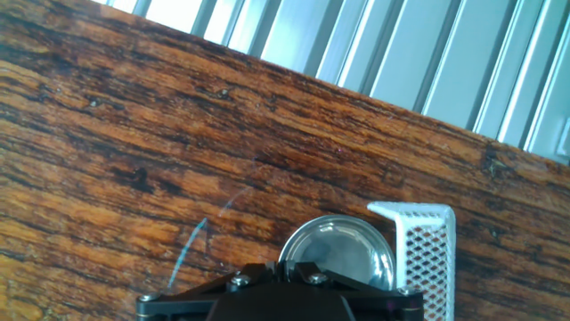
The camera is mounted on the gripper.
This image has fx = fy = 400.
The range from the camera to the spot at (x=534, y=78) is 28.8cm.
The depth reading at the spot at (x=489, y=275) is 28.3cm.
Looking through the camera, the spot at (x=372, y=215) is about 27.8cm away.
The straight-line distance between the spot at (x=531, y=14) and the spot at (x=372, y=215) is 18.3cm.
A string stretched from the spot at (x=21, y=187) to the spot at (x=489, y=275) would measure 32.0cm.
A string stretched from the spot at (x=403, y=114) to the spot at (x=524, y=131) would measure 8.9cm.
